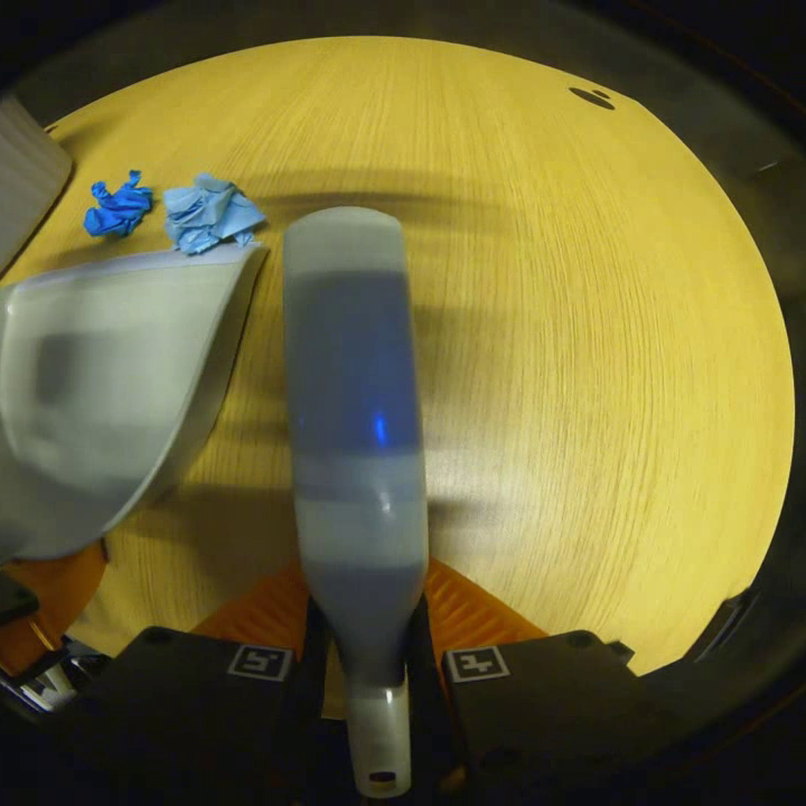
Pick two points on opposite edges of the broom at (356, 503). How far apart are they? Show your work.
Physical span ≈ 3.4 cm
Edges: (294, 508), (426, 498)
Apparent span = √((426 - 294)² + (508 - 498)²) = 132 px
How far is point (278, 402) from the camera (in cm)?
15.4
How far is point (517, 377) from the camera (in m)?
0.15
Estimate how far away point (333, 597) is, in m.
0.09
